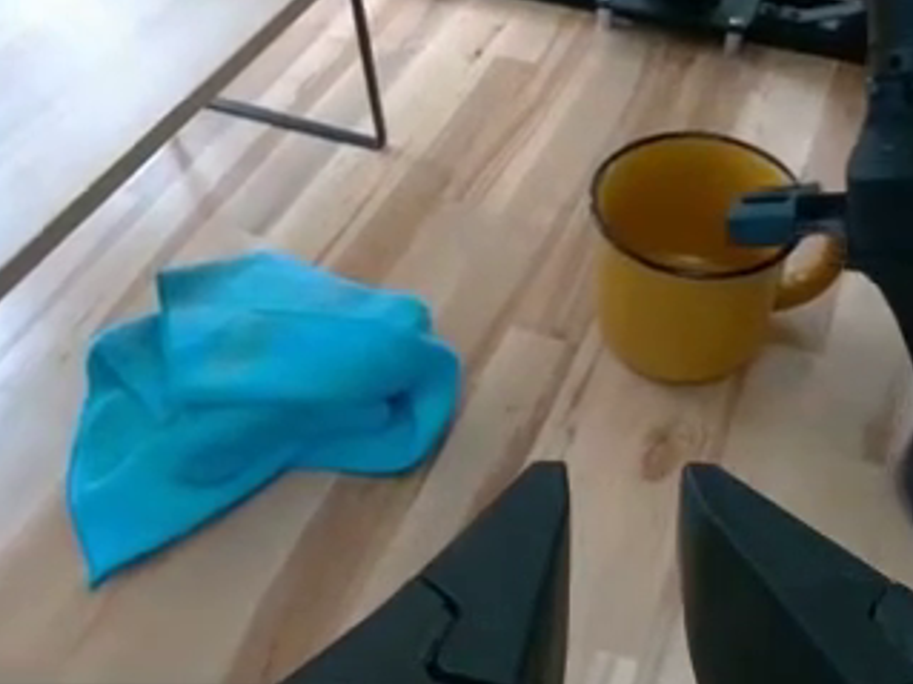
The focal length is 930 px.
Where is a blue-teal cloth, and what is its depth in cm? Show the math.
Position in the image: (281, 373)
Endpoints: (71, 449), (426, 319)
Apparent size = √((426 − 71)² + (449 − 319)²) = 378 px
Physical size ≈ 20.0 cm
Depth = focal length × physical size ÷ apparent size = 930 × 20.0 ÷ 378 = 49.2 cm
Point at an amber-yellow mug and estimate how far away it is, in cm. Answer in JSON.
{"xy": [696, 287], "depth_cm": 45.4}
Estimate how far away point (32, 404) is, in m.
0.517
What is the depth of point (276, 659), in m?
0.431
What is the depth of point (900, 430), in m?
0.509
